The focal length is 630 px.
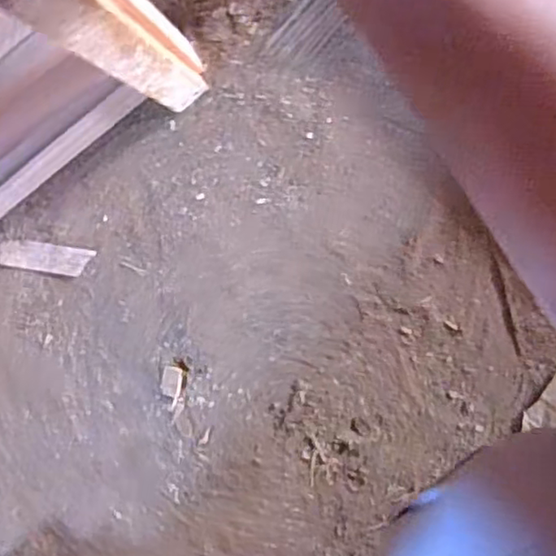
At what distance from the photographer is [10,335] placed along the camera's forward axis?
0.64 meters

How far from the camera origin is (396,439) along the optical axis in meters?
0.58

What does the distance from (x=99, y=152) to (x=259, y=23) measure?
0.19m

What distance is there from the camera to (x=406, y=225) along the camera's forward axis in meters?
0.57

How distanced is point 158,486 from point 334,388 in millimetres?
196

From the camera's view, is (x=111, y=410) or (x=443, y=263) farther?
(x=111, y=410)

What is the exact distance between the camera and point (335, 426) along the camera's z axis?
59.2 centimetres

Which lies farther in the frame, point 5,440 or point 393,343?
point 5,440

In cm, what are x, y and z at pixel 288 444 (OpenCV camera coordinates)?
(1.1, 15.7, 59.9)

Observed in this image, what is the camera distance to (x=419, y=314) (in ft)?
1.89

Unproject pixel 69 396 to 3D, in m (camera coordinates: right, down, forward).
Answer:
(-0.208, 0.118, 0.635)

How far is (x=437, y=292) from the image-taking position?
571 millimetres

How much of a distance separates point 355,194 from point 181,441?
0.29 m

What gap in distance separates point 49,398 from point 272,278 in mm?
257

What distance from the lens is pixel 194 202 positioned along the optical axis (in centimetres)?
59.6

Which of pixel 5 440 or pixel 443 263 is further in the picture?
pixel 5 440

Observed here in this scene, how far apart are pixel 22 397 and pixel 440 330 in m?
0.42

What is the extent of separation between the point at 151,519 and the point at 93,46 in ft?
1.43

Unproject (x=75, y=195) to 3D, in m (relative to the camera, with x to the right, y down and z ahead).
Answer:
(-0.197, -0.080, 0.615)

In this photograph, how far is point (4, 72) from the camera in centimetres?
58.0

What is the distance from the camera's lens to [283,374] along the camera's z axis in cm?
59.8
